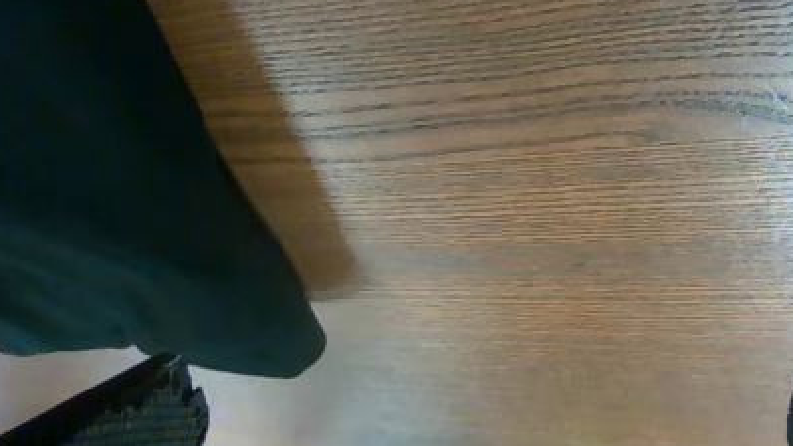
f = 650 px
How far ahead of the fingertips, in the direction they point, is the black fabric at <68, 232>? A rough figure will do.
Estimated 12 centimeters.
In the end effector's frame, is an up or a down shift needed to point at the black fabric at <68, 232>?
It's down.
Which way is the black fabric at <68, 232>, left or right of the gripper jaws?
Left for the black fabric at <68, 232>.
